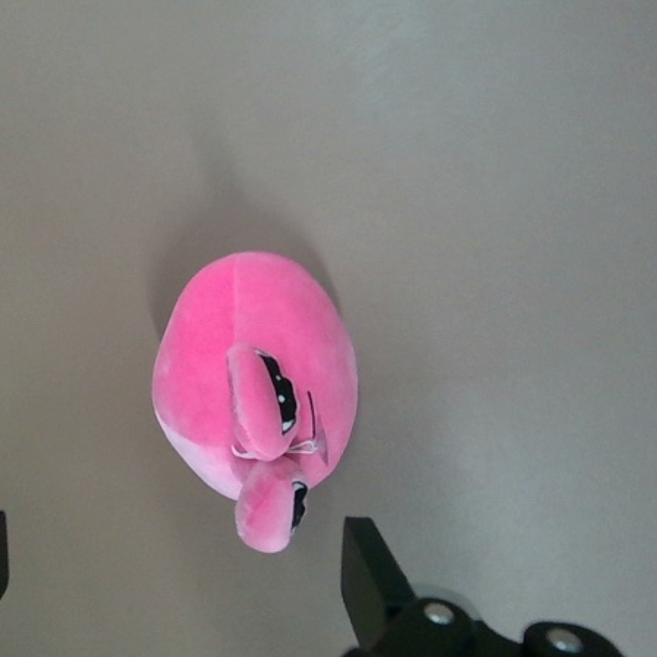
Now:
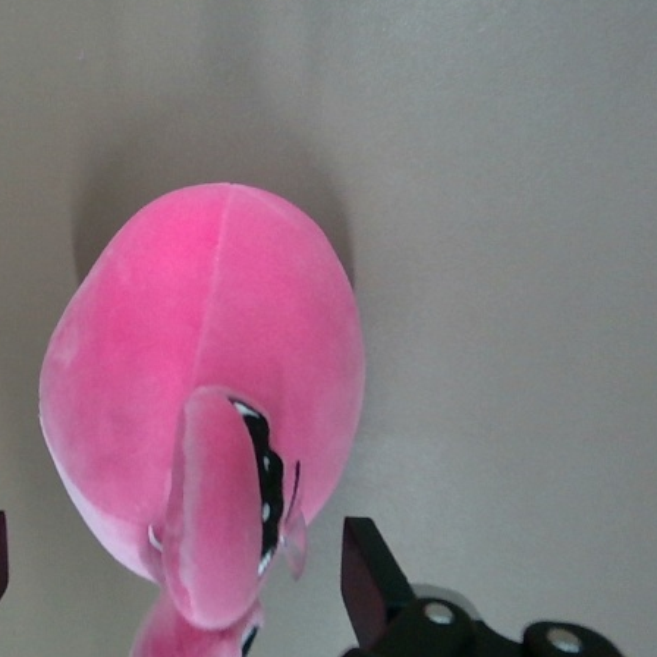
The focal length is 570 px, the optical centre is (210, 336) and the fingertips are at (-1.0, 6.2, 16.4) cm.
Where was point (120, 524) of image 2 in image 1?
[216, 450]
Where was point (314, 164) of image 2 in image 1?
[289, 231]
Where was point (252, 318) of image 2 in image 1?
[261, 317]
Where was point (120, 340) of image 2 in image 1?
[193, 347]
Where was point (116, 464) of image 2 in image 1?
[205, 413]
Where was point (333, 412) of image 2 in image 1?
[325, 361]
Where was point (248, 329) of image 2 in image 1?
[260, 322]
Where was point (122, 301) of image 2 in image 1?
[189, 328]
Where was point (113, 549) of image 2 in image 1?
[216, 475]
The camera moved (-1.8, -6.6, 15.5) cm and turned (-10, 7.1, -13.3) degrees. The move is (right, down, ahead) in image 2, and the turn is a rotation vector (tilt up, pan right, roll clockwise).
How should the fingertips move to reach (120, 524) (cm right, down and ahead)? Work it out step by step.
Same point in image 1: (216, 450)
Lens distortion: small
Without the rotation = (216, 450) rotated by (10, -7.1, 13.3) degrees = (131, 341)
Shift in y = 341 - 524 = -183 px
Pixels from centre = 341 - 336 = 5 px
Depth = (focal length × move down - pixels from centre × move ahead) / shift = (570 × (-6.6) - 5 × 15.5) / (-183) = (-3762 - 77.5) / (-183) = -3839.5 / (-183) = 21.0 cm
Right of the camera = (x - centre x) × depth / focal length = (120 - 210) × 21.0 / 570 = -3.3 cm
Down from the camera = (y - centre y) × depth / focal length = (524 - 336) × 21.0 / 570 = 6.9 cm
Offset = (right, down, depth) - fingertips = (-3.3, 6.9, 21.0) - (-1.0, 6.2, 16.4) = (-2.3, 0.7, 4.6) cm
Between the fingers? no
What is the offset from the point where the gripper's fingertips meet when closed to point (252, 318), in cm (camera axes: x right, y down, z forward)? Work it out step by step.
Same point in image 1: (261, 317)
Lens distortion: small
Without the rotation = (261, 317) rotated by (10, -7.1, 13.3) degrees = (206, 221)
Shift in y = 221 - 318 = -97 px
Pixels from centre = 221 - 336 = -115 px
Depth = (focal length × move down - pixels from centre × move ahead) / shift = (570 × (-6.6) - (-115) × 15.5) / (-97) = (-3762 - (-1782.5)) / (-97) = -1979.5 / (-97) = 20.4 cm
Right of the camera = (x - centre x) × depth / focal length = (252 - 210) × 20.4 / 570 = 1.5 cm
Down from the camera = (y - centre y) × depth / focal length = (318 - 336) × 20.4 / 570 = -0.6 cm
Offset = (right, down, depth) - fingertips = (1.5, -0.6, 20.4) - (-1.0, 6.2, 16.4) = (2.5, -6.8, 4.0) cm
Between the fingers? no
